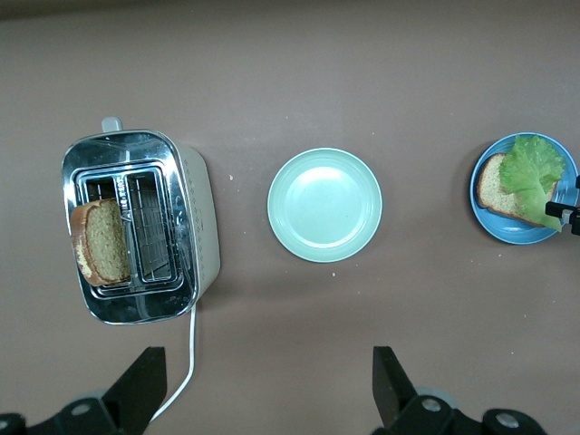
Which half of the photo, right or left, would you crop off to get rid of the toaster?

Left

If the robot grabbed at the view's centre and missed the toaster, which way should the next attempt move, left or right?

Left

